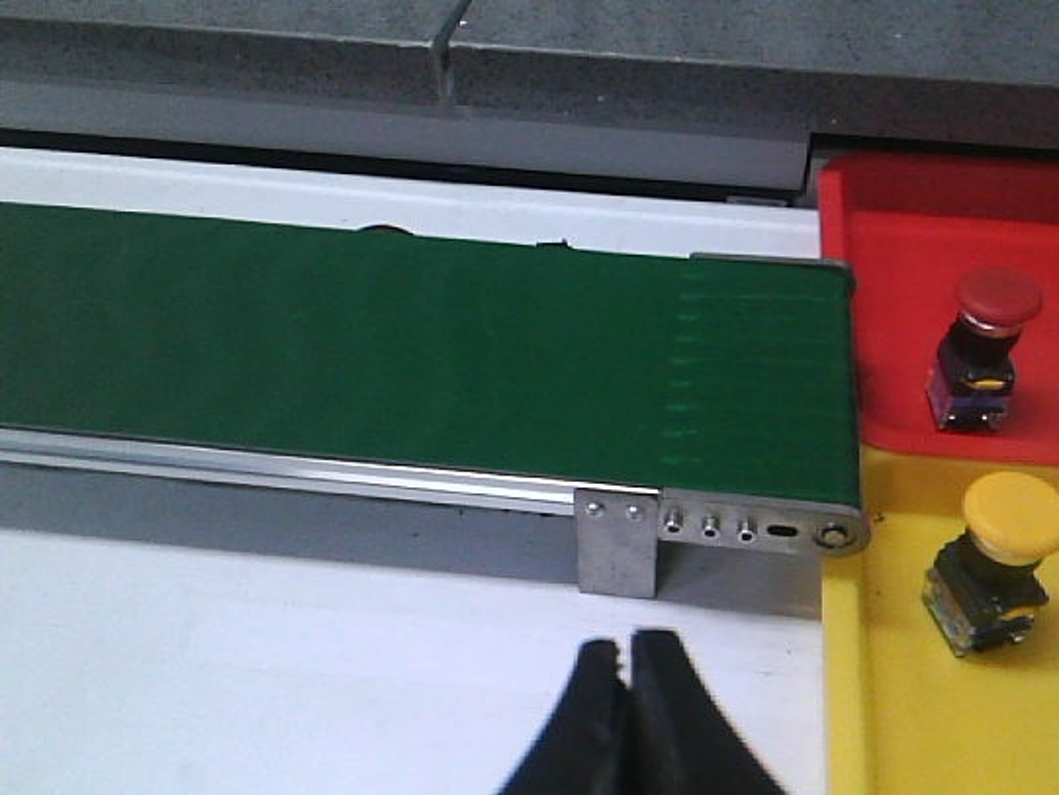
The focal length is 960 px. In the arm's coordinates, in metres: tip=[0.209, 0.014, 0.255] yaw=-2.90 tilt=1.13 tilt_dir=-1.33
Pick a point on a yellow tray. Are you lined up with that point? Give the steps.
Yellow tray: at (1050, 788)
Going straight down, the gripper lands: below the picture
Gap right in the picture ~ 0.146 m
Gap up in the picture ~ 0.101 m
Picture right, in the arm's axes = (cos(yaw), sin(yaw)) = (cos(-2.90), sin(-2.90)) = (-0.971, -0.239)
Picture up, in the arm's axes = (-sin(yaw), cos(yaw)) = (0.239, -0.971)
Move = gap right * picture right + gap up * picture up = 0.146 * (-0.971, -0.239) + 0.101 * (0.239, -0.971) = (-0.118, -0.133) m
Goal = tip + move = (0.209, 0.014) + (-0.118, -0.133) = (0.091, -0.119) m
Length of the move = sqrt((-0.118)**2 + (-0.133)**2) = 0.178 m
Lined up (within 0.02 m)? 0.178 >= 0.02, so no
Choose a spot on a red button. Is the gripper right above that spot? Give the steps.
Red button: at (999, 294)
Going straight down, the gripper lands: below the picture
Gap right in the picture ~ 0.162 m
Gap up in the picture ~ 0.291 m
Picture right, in the arm's axes = (cos(yaw), sin(yaw)) = (cos(-2.90), sin(-2.90)) = (-0.971, -0.239)
Picture up, in the arm's axes = (-sin(yaw), cos(yaw)) = (0.239, -0.971)
Move = gap right * picture right + gap up * picture up = 0.162 * (-0.971, -0.239) + 0.291 * (0.239, -0.971) = (-0.088, -0.321) m
Goal = tip + move = (0.209, 0.014) + (-0.088, -0.321) = (0.121, -0.307) m
Length of the move = sqrt((-0.088)**2 + (-0.321)**2) = 0.333 m
Lined up (within 0.02 m)? 0.333 >= 0.02, so no
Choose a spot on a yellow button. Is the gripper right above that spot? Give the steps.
Yellow button: at (1014, 514)
Going straight down, the gripper lands: below the picture
Gap right in the picture ~ 0.134 m
Gap up in the picture ~ 0.167 m
Picture right, in the arm's axes = (cos(yaw), sin(yaw)) = (cos(-2.90), sin(-2.90)) = (-0.971, -0.239)
Picture up, in the arm's axes = (-sin(yaw), cos(yaw)) = (0.239, -0.971)
Move = gap right * picture right + gap up * picture up = 0.134 * (-0.971, -0.239) + 0.167 * (0.239, -0.971) = (-0.090, -0.194) m
Goal = tip + move = (0.209, 0.014) + (-0.090, -0.194) = (0.119, -0.180) m
Length of the move = sqrt((-0.090)**2 + (-0.194)**2) = 0.214 m
Lined up (within 0.02 m)? 0.214 >= 0.02, so no
